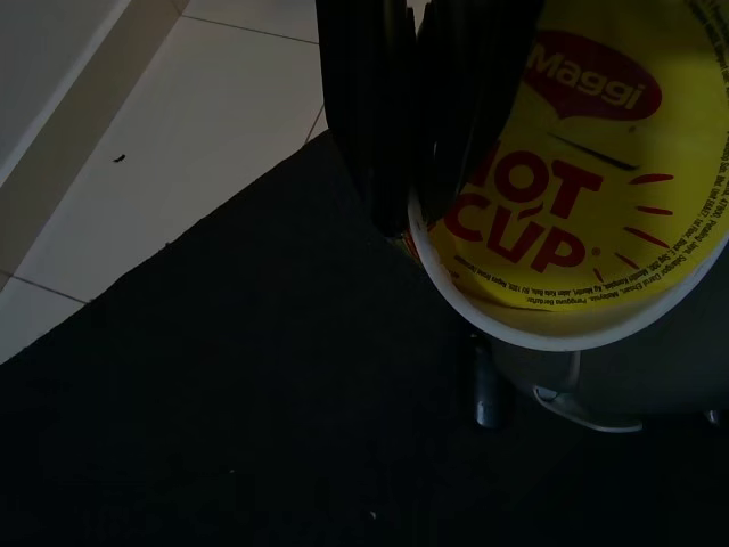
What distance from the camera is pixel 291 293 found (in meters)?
0.622

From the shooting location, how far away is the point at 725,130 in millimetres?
102

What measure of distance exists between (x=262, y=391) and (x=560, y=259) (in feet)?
1.740

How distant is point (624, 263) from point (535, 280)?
2.2cm

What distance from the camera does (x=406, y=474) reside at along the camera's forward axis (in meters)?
0.559

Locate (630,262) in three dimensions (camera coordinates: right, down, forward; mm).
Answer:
(66, -5, 112)

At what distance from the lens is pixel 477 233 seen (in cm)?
11.7

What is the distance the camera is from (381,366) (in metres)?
0.588

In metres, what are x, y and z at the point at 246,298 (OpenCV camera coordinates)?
(-0.169, 0.021, 0.626)

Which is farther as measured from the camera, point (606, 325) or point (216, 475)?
point (216, 475)

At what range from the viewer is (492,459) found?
1.851 feet

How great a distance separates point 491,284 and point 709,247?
51 mm

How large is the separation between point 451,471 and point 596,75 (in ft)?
1.779

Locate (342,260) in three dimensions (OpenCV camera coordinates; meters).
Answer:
(-0.035, -0.032, 0.629)

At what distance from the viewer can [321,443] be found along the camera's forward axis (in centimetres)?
56.6

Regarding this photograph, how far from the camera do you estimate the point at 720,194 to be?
10.5cm

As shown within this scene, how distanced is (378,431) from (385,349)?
10.4 cm

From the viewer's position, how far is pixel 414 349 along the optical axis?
0.590 meters

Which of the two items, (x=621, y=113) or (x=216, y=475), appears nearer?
(x=621, y=113)

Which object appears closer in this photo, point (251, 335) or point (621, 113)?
point (621, 113)

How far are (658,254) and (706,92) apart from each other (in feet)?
0.123
